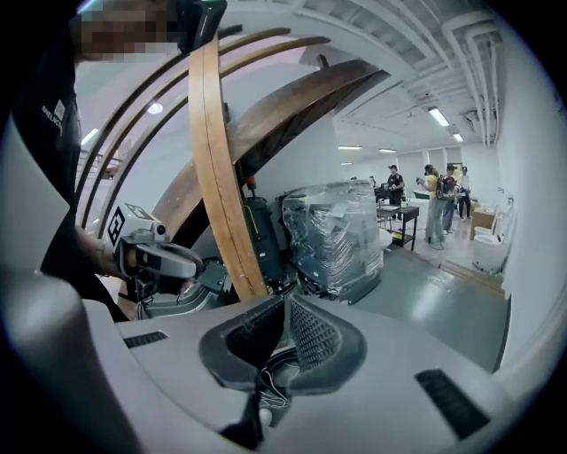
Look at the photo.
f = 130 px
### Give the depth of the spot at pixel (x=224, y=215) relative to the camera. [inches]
21.6 inches

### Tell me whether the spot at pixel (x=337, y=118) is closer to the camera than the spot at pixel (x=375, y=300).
no

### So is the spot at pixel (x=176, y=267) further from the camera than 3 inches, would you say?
yes

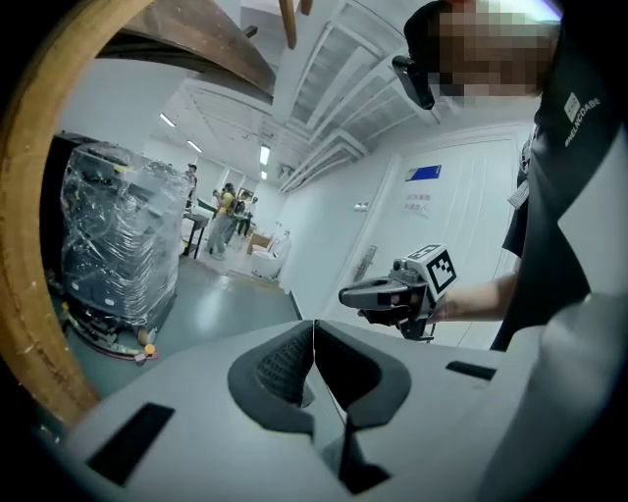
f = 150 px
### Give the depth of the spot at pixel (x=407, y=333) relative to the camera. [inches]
8.2 inches

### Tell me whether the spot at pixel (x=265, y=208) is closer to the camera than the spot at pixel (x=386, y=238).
no

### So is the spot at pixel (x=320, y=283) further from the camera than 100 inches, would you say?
no

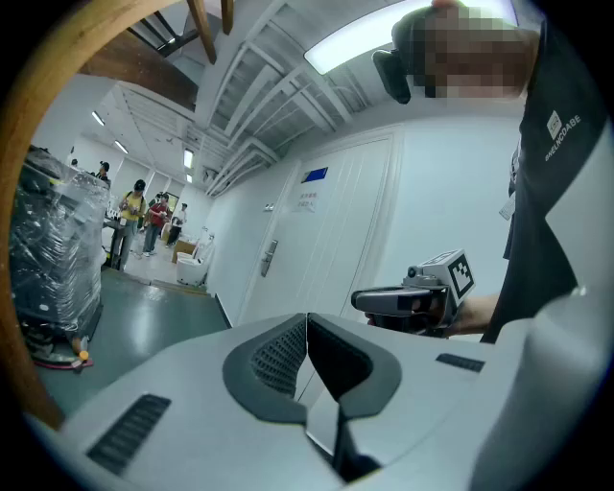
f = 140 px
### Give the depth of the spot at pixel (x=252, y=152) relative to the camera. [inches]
70.2 inches

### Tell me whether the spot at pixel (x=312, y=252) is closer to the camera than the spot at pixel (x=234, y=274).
yes

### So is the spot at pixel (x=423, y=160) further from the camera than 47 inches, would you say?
no

